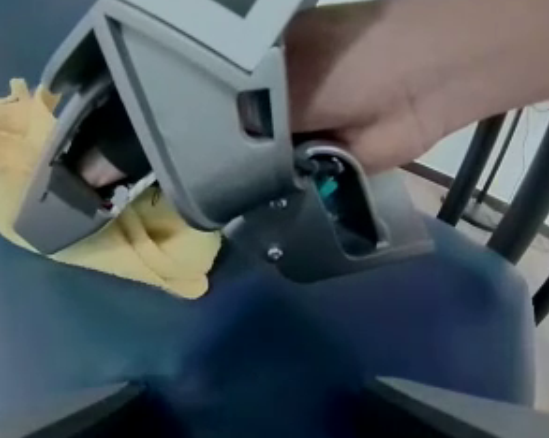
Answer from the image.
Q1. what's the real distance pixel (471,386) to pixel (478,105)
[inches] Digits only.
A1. 5.4

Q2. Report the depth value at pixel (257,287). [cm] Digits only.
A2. 14.9

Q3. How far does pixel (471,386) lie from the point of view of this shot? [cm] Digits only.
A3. 11.5

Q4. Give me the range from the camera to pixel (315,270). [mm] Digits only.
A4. 119

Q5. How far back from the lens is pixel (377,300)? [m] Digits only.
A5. 0.156

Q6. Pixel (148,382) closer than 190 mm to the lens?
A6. Yes

